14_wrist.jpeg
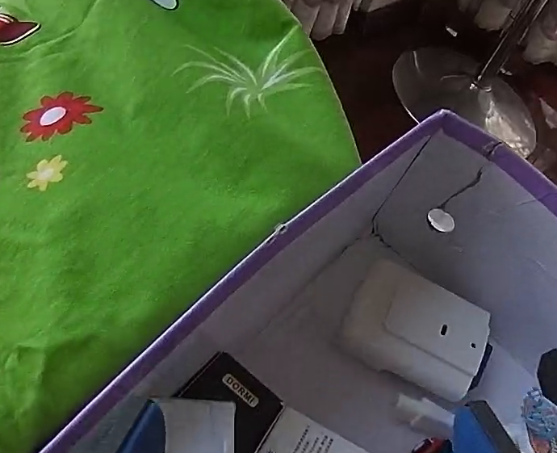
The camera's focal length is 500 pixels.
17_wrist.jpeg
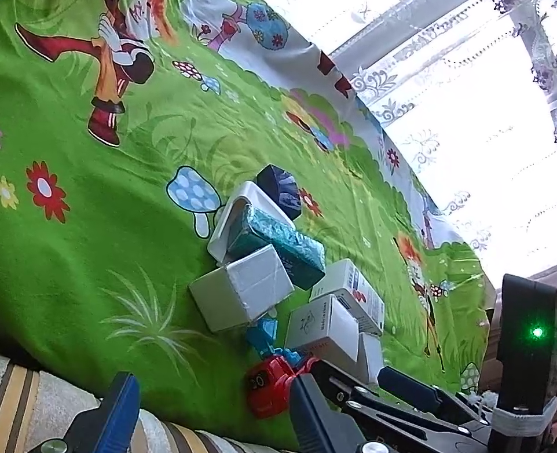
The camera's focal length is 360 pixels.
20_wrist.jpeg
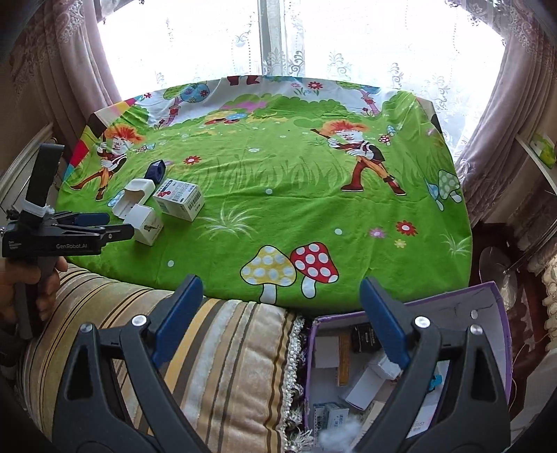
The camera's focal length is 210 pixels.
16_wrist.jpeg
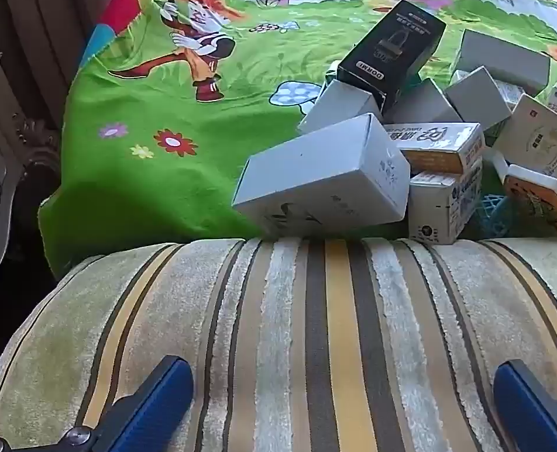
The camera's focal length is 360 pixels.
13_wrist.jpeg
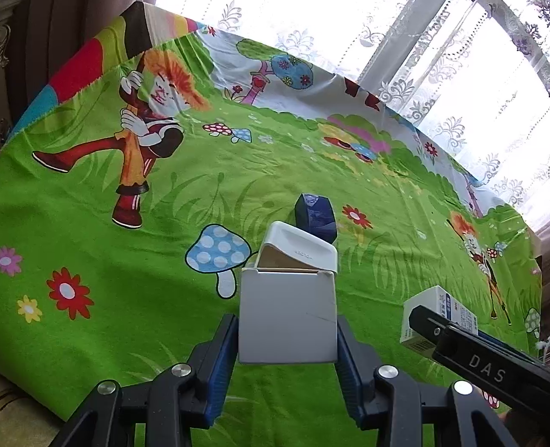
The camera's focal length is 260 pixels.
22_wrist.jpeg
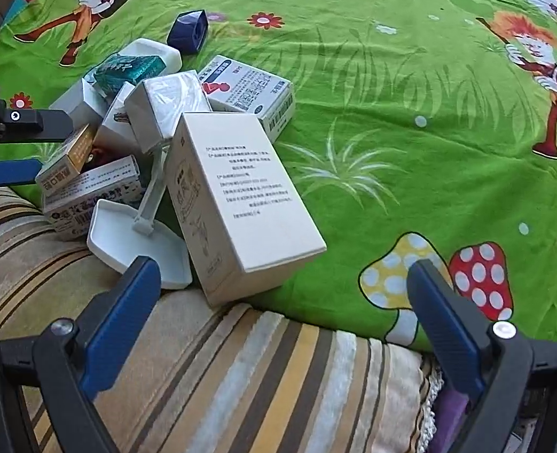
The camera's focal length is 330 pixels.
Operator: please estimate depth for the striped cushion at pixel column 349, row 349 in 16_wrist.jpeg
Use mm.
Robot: 109 mm
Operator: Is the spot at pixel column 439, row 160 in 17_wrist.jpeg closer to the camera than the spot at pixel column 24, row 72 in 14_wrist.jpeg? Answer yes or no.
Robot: No
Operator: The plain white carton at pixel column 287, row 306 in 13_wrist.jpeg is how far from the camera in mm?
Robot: 100 mm
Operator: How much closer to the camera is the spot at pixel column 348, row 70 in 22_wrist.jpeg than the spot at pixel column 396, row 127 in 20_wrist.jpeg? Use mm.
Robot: 155 mm
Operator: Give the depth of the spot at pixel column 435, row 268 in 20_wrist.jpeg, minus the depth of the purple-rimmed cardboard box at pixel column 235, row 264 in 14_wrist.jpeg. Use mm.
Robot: 52 mm
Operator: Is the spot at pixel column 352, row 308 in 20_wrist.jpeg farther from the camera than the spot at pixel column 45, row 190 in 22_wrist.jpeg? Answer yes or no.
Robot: Yes
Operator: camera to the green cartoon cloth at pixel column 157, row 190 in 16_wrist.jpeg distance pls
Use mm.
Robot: 231 mm
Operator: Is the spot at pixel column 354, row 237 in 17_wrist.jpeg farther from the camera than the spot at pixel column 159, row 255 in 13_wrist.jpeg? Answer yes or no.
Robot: Yes
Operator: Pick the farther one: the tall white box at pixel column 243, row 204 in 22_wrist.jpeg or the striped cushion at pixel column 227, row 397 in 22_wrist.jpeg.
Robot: The tall white box
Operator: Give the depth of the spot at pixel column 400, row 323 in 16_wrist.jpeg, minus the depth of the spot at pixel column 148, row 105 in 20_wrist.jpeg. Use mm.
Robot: -429 mm
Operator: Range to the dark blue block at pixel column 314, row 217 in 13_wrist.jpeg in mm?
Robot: 231 mm
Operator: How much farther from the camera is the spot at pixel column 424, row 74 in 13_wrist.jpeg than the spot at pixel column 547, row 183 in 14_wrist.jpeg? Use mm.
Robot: 280 mm
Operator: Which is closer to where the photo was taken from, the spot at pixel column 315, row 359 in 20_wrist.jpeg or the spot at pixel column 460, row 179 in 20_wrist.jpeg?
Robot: The spot at pixel column 315, row 359 in 20_wrist.jpeg
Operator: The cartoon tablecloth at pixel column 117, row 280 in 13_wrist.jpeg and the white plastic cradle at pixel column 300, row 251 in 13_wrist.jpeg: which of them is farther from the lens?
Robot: The white plastic cradle
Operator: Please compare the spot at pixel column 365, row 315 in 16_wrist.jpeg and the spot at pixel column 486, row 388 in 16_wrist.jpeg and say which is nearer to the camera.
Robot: The spot at pixel column 486, row 388 in 16_wrist.jpeg
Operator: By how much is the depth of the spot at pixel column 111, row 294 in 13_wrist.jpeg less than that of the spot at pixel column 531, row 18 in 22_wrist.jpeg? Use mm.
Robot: 146 mm
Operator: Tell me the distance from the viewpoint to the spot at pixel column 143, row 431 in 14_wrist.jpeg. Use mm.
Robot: 97 mm
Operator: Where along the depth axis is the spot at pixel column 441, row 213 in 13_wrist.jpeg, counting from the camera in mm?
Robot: 433 mm
